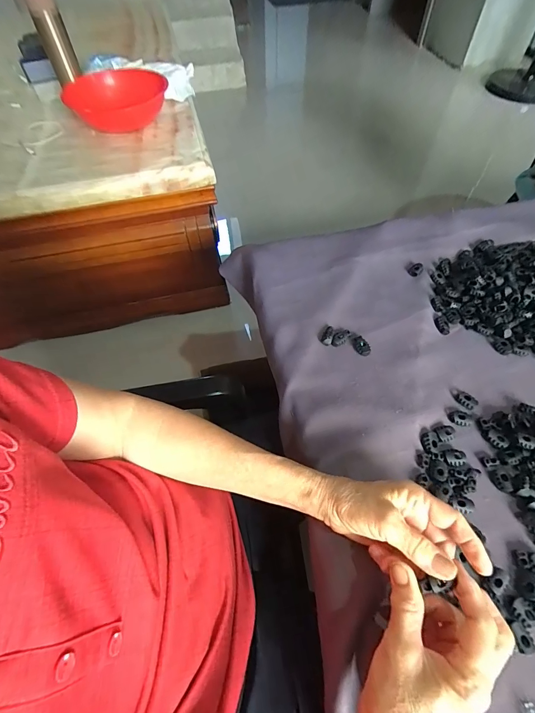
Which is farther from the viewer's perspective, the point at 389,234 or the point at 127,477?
the point at 389,234

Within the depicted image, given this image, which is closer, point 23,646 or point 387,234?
point 23,646

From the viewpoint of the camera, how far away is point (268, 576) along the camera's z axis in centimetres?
45.3

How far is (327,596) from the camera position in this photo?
1.028ft

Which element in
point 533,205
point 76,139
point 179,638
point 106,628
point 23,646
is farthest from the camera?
point 76,139

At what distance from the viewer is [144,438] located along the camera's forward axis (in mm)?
326

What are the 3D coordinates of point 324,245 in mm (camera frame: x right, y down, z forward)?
(91, -175, 540)

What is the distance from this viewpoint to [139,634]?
244mm

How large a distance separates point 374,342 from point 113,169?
0.741 metres

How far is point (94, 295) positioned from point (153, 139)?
1.563 feet

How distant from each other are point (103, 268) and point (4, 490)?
90.2 centimetres

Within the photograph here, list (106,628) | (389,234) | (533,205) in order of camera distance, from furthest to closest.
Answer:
(533,205) → (389,234) → (106,628)

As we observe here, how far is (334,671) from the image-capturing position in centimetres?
28.8

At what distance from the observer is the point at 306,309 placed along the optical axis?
0.479 meters

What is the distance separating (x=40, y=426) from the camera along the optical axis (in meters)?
0.245

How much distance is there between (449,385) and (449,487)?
4.88 inches

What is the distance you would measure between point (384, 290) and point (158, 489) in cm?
38.6

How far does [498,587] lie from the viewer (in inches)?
11.61

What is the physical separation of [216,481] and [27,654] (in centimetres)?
17.4

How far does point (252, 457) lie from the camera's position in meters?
0.320

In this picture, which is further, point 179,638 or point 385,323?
point 385,323

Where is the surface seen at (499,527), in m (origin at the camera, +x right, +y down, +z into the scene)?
(0.221, 0.163, 0.326)

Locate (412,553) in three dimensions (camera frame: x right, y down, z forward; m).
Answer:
(0.111, 0.151, 0.261)
